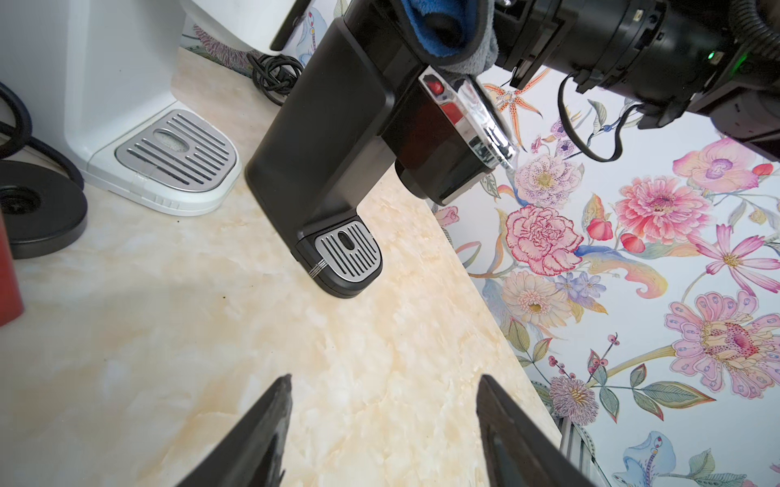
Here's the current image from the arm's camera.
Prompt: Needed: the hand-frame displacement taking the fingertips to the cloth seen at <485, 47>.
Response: right by 7.3 centimeters; up by 11.4 centimeters; forward by 17.6 centimeters

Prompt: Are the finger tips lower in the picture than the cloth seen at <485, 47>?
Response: yes

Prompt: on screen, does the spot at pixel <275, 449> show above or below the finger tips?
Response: below

